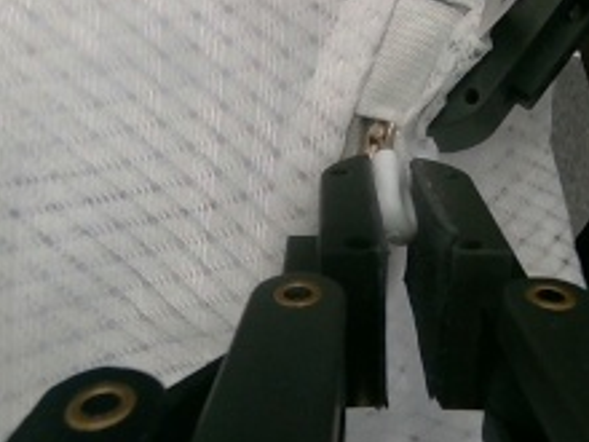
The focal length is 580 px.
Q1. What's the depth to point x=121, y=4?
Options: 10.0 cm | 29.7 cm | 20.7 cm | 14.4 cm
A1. 14.4 cm

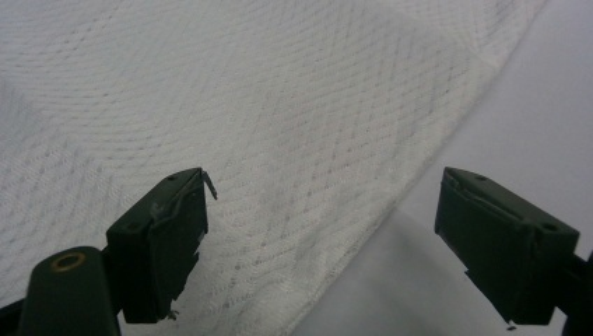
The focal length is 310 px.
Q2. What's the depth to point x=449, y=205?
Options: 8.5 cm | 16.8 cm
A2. 8.5 cm

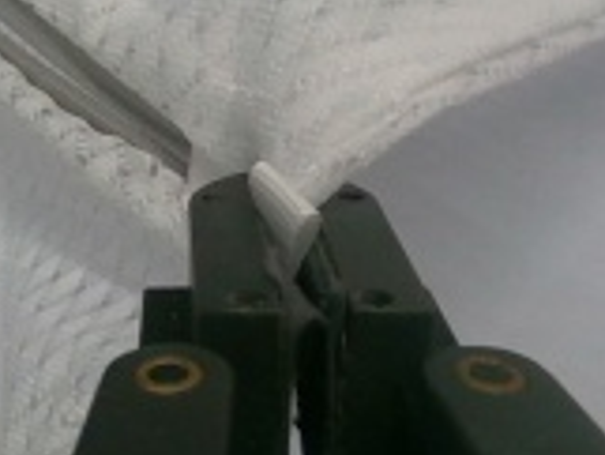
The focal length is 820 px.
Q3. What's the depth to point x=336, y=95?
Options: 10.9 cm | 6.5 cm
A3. 10.9 cm

